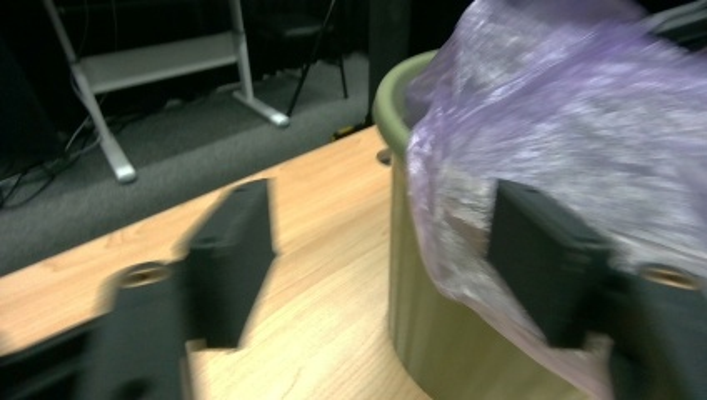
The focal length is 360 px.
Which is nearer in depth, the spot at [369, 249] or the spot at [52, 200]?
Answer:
the spot at [369, 249]
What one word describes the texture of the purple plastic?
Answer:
Wrinkled
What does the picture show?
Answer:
A robot gripper's two dark fingers are near a green bin lined with a translucent purple plastic bag on a light wooden surface.
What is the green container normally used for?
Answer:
It is normally used for holding trash.
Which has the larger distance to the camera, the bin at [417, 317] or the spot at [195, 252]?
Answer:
the bin at [417, 317]
